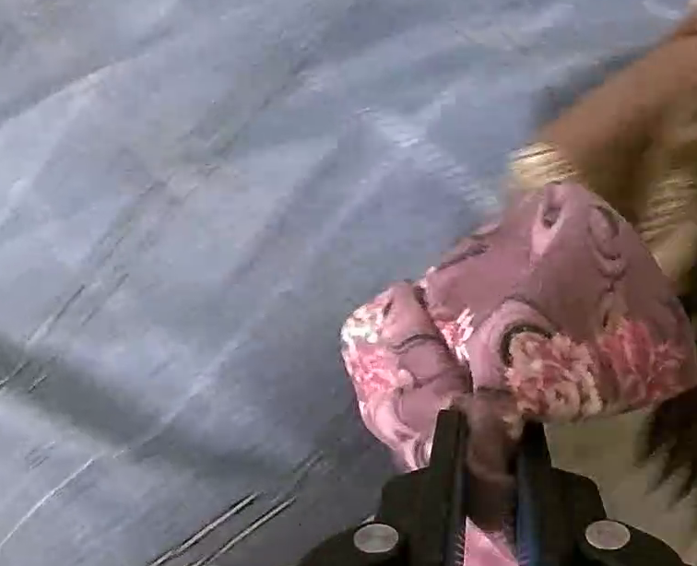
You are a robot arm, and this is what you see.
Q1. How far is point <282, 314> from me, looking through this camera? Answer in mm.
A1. The camera is 263 mm from point <282, 314>.

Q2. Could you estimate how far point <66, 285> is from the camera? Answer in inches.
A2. Close to 10 in.

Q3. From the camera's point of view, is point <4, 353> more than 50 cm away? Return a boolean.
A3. False

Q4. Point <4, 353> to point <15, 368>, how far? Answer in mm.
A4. 11 mm or so.

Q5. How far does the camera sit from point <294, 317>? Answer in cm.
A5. Roughly 26 cm.

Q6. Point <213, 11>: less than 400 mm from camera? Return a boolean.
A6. True

